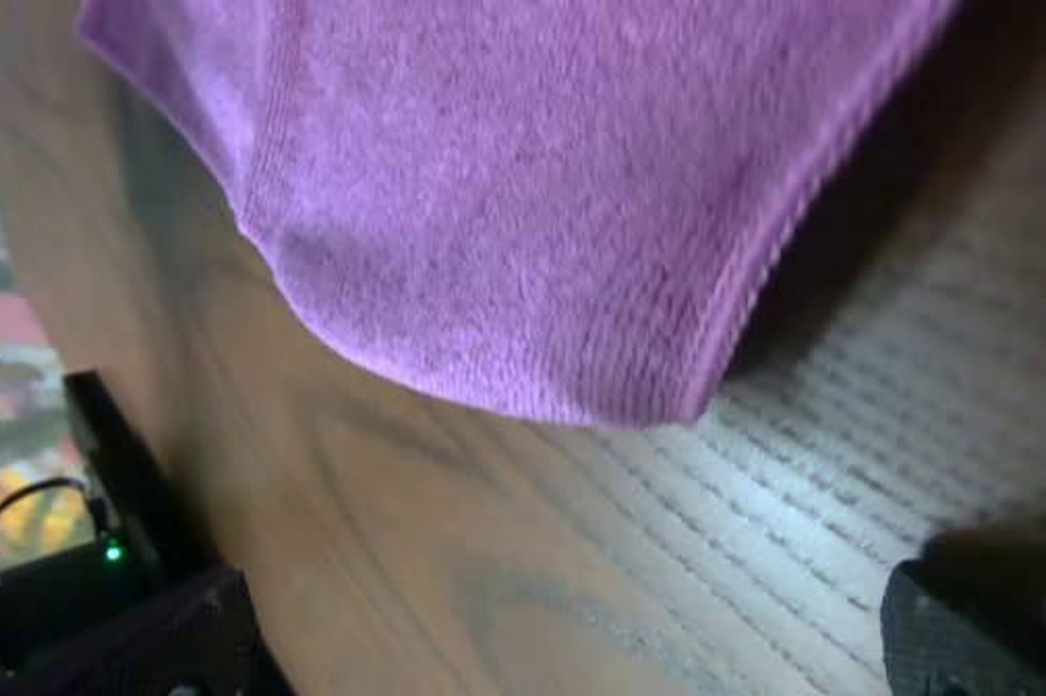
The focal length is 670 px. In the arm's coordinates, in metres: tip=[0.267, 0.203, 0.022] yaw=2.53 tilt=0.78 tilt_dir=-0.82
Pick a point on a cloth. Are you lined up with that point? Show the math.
Cloth: pixel (520, 172)
Spot straight below the gripper: (699, 526)
Error right in the picture ~ -0.042 m
Error up in the picture ~ 0.060 m
Picture right, in the arm's axes = (cos(yaw), sin(yaw)) = (cos(2.53), sin(2.53)) = (-0.819, 0.574)
Picture up, in the arm's axes = (-sin(yaw), cos(yaw)) = (-0.574, -0.819)
Move = error right * picture right + error up * picture up = -0.042 * (-0.819, 0.574) + 0.060 * (-0.574, -0.819) = (0.000, -0.073) m
Target = tip + move = (0.267, 0.203) + (0.000, -0.073) = (0.267, 0.130) m
Distance to move = sqrt(0.000**2 + (-0.073)**2) = 0.073 m
Lined up (within 0.02 m)? 0.073 >= 0.02, so no
